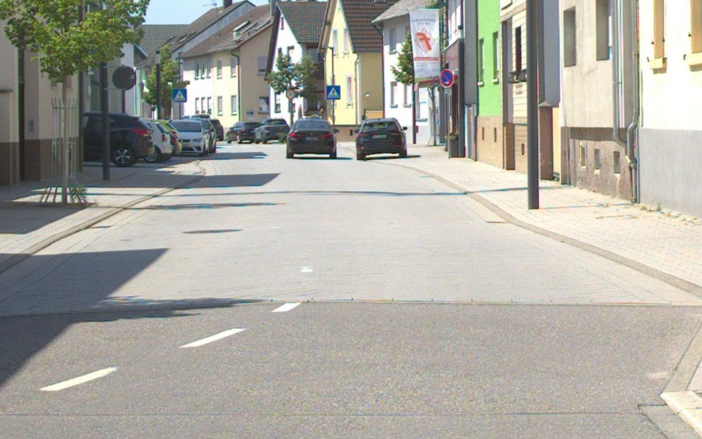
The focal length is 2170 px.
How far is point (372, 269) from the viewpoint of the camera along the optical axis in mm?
19611

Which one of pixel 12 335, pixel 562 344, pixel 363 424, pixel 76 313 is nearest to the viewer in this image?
pixel 363 424

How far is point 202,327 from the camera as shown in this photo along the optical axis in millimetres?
14824

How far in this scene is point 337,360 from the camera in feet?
42.6

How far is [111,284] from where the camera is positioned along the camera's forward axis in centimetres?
1873

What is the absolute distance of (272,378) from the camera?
41.0ft

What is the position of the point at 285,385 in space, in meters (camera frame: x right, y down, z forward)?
(-0.36, 0.91, 12.05)

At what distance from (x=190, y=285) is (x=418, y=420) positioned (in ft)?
25.2

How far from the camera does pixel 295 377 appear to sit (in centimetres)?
1239

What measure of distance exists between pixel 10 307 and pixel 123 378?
15.5ft

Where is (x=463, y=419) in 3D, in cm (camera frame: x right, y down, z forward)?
(56, 99, 1086)

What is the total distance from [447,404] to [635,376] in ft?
5.51

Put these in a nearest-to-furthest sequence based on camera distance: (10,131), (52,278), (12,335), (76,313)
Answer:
1. (12,335)
2. (76,313)
3. (52,278)
4. (10,131)

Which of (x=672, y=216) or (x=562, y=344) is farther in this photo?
(x=672, y=216)

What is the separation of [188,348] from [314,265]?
6.75m

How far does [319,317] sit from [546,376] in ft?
9.41

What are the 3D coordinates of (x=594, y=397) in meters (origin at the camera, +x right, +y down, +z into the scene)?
(1.31, 0.95, 11.68)

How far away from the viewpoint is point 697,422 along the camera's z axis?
35.4ft

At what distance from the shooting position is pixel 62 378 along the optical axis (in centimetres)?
1235

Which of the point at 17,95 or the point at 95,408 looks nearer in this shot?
the point at 95,408

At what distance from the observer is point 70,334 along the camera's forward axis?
1477 cm

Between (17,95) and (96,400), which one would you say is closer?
(96,400)

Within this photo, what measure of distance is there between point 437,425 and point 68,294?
316 inches
